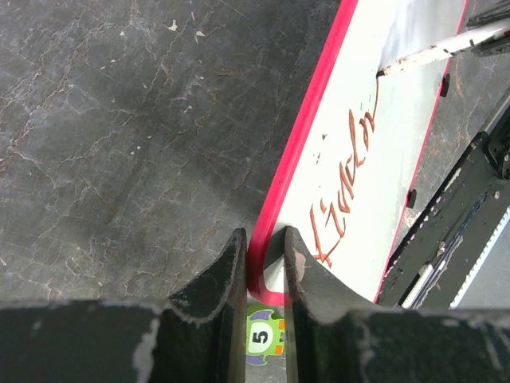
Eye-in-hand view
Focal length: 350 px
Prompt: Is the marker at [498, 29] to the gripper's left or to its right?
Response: right

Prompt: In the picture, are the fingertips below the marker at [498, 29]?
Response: yes

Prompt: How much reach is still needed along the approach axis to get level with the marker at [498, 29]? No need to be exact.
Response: 0.09 meters

